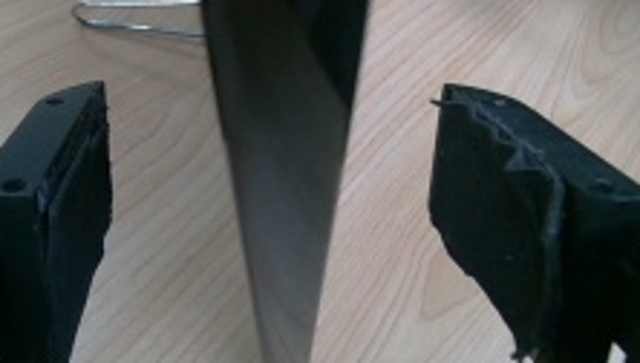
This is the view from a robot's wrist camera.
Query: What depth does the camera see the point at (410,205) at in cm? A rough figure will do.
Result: Around 28 centimetres.
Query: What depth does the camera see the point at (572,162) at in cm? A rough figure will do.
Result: Around 9 centimetres.
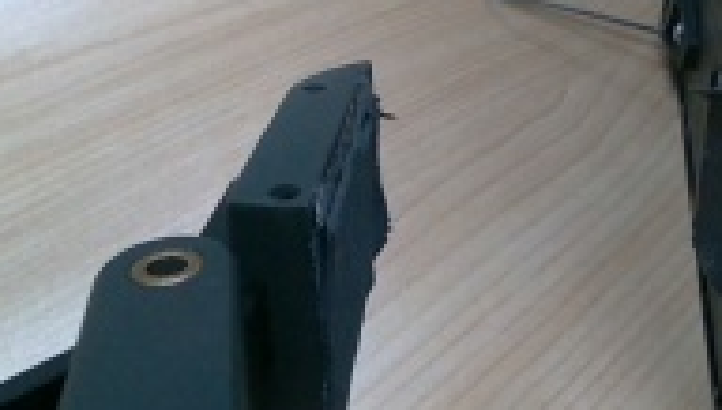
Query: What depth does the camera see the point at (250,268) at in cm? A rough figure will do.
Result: Around 8 centimetres.
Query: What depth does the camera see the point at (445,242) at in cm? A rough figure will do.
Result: Around 23 centimetres.
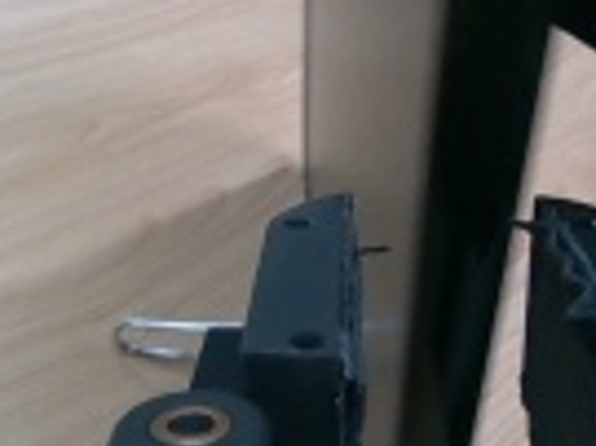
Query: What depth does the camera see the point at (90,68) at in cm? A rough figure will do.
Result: Around 47 centimetres.
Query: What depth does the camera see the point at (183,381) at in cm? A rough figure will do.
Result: Around 34 centimetres.
